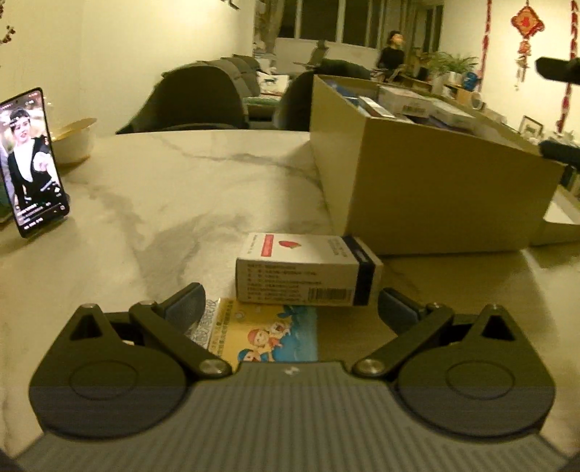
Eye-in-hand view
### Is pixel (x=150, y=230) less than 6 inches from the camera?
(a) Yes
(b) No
b

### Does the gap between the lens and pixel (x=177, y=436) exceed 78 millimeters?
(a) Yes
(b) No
b

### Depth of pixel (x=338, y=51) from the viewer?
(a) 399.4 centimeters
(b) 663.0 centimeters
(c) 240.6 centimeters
a

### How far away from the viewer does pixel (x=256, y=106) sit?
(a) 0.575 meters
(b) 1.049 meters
b

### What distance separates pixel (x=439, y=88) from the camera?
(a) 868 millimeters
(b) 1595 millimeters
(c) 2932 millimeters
c

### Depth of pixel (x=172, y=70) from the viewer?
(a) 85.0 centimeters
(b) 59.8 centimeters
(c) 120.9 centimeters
c

